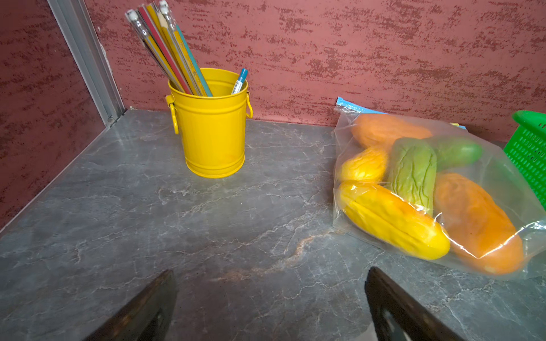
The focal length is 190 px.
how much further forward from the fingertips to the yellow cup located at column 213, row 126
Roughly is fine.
It's 16 cm.
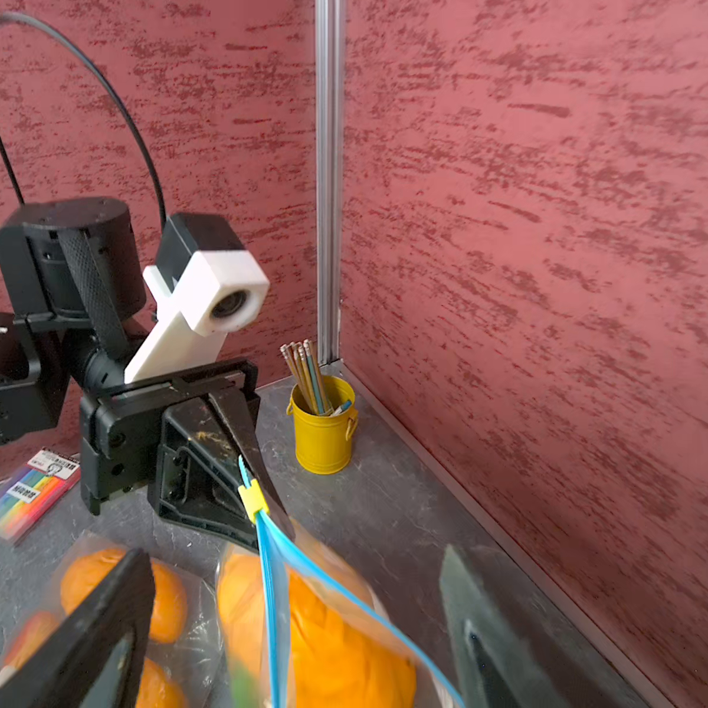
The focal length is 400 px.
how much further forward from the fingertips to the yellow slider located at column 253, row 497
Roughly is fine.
It's 7 cm.
